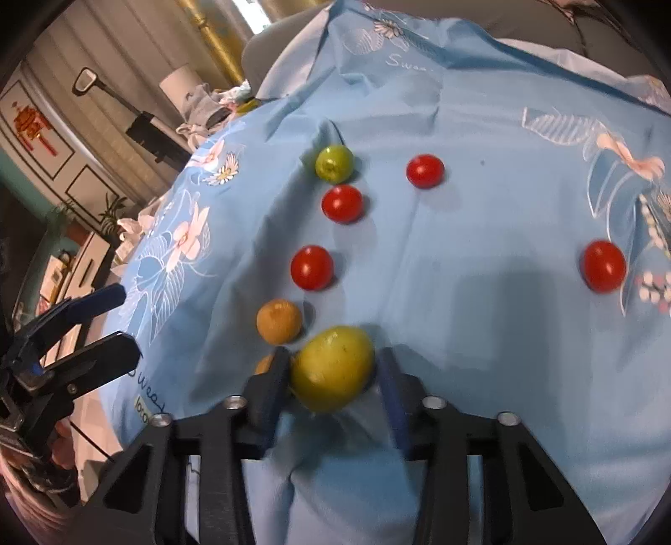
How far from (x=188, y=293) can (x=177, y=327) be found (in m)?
0.04

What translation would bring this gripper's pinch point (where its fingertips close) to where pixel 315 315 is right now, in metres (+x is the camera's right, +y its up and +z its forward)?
(-0.012, 0.019, 0.029)

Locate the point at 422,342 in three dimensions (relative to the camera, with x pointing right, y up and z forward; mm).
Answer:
(46, -28, 127)

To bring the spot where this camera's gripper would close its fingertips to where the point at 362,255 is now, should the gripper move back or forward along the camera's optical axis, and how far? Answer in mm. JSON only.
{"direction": "forward", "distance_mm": 39}

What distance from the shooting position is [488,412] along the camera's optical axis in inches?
3.79

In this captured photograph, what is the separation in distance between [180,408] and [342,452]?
0.425ft

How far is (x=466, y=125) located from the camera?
0.567ft

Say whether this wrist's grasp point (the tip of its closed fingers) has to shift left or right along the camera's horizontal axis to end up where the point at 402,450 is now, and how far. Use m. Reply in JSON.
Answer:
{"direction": "right", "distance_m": 0.020}

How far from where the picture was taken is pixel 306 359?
110 millimetres

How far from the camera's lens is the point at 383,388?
9.6 cm

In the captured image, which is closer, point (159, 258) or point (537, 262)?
point (537, 262)

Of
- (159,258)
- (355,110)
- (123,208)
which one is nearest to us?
(355,110)

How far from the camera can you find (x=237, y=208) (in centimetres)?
24.2

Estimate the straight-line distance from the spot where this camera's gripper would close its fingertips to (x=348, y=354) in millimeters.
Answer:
23

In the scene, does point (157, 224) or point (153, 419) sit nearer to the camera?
point (153, 419)

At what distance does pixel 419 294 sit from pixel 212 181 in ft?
0.98

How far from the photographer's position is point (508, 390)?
0.318 ft

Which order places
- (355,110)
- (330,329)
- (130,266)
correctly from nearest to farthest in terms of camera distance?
(330,329), (355,110), (130,266)

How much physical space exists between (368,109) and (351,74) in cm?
19.9

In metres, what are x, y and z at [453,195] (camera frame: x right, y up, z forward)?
(0.087, 0.067, 0.165)

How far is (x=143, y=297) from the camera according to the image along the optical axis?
0.24m

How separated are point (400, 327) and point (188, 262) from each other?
21.9 cm

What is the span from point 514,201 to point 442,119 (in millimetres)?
102

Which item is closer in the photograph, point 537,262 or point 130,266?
point 537,262

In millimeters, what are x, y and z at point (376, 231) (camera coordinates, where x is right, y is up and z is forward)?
(29, 39, 173)

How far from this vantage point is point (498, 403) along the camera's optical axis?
0.315 ft

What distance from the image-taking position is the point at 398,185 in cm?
18.7
